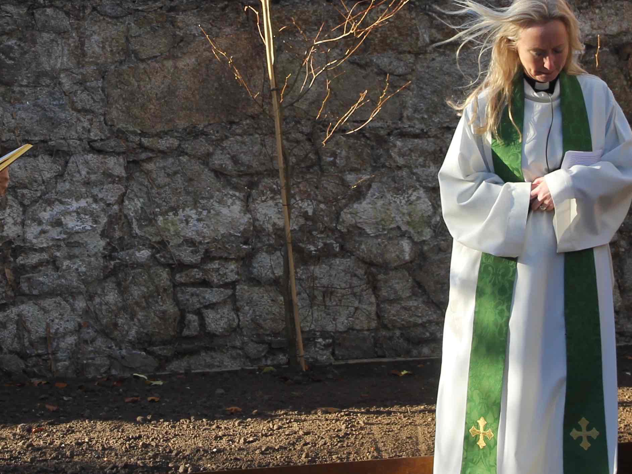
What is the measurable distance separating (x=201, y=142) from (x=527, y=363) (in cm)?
248

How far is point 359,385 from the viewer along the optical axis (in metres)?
5.52

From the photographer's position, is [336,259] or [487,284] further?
[336,259]

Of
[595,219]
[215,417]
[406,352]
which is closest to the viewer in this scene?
[595,219]

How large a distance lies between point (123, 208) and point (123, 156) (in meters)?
0.23

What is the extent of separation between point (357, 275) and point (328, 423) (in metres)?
1.16

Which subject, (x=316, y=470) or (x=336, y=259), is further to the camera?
(x=336, y=259)

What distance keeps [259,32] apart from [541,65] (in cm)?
222

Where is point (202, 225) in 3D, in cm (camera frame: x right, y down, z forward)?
(-51, -6, 573)

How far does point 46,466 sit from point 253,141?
6.36 feet

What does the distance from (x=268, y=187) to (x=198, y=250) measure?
1.41 feet

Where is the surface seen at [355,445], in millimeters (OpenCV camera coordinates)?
(144, 750, 4537)

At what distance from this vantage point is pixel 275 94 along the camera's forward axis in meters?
5.43

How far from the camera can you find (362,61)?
5828 millimetres

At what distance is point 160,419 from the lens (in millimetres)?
4995

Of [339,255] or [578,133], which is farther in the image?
[339,255]

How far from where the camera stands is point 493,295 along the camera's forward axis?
147 inches

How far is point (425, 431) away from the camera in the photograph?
4.72 meters

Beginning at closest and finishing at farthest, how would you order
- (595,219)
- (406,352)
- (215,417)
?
(595,219) < (215,417) < (406,352)

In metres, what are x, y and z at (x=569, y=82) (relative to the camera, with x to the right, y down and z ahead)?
(0.79, -0.48, 3.84)

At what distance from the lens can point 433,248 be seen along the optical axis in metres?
5.92

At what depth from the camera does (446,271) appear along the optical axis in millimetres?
5881

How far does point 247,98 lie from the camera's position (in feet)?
18.8
